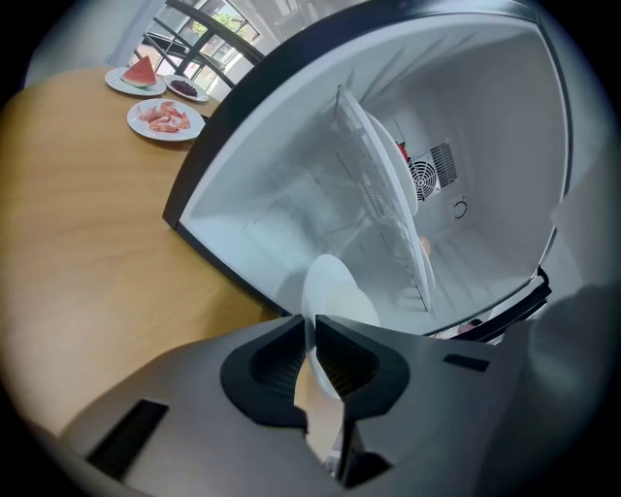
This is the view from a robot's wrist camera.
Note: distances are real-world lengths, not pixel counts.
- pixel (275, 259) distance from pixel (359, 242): 228 millimeters
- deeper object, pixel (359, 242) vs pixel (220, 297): pixel (359, 242)
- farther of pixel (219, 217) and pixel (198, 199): pixel (219, 217)
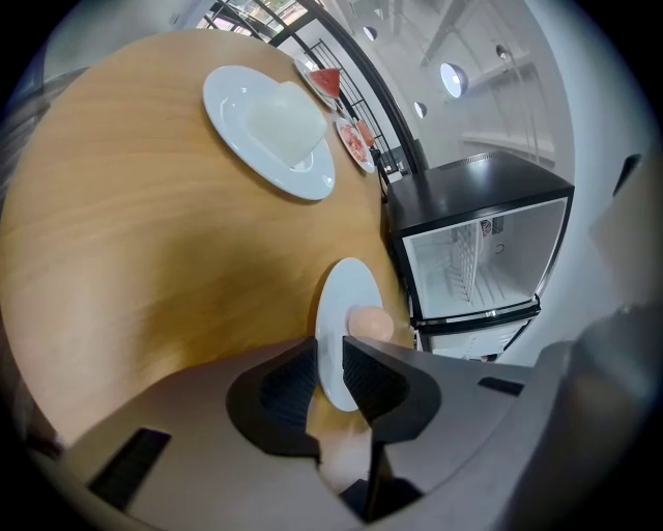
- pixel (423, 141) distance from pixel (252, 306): 5948 millimeters
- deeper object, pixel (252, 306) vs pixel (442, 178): pixel (442, 178)
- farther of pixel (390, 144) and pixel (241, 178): pixel (390, 144)
